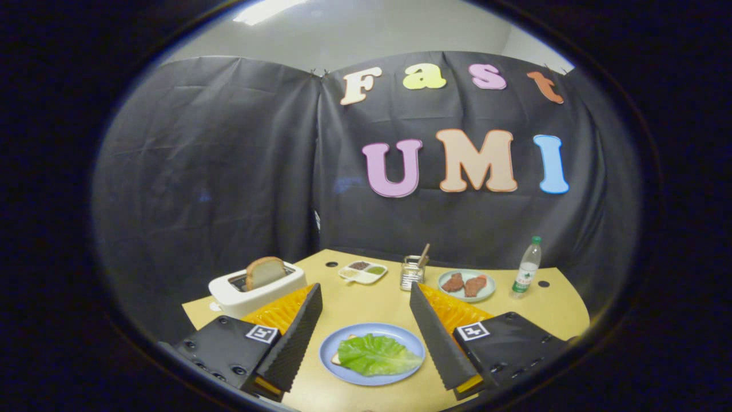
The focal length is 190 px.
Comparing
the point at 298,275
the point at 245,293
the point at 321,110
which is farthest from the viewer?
the point at 321,110

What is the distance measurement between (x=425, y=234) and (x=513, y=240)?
1.495 ft

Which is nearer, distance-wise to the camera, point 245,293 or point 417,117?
point 245,293

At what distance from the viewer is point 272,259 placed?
0.333m

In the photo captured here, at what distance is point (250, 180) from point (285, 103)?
58.9 cm

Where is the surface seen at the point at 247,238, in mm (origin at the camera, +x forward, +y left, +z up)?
(771, 608, -145)

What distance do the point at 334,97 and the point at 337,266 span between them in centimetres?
122.8

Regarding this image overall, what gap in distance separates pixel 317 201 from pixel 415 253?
67.3cm

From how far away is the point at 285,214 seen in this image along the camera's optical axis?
962 mm

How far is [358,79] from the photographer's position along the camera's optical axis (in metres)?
0.958

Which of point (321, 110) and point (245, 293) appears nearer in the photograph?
point (245, 293)

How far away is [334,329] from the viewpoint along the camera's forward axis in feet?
1.256

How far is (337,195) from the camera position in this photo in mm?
1116

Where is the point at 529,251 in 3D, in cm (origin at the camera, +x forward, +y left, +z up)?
(38.7, -45.6, -12.7)

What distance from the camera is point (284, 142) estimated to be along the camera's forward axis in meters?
0.914

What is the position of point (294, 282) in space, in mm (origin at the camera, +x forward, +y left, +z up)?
(352, 164, -169)

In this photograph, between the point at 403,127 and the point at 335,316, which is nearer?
the point at 335,316

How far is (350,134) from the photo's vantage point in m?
1.036

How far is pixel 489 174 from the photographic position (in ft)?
2.350

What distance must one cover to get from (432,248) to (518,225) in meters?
0.457

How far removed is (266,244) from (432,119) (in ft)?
3.696

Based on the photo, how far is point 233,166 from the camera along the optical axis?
2.230 feet

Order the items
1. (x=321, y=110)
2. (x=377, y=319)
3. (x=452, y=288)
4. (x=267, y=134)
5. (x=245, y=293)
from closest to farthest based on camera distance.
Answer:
(x=245, y=293) < (x=377, y=319) < (x=452, y=288) < (x=267, y=134) < (x=321, y=110)
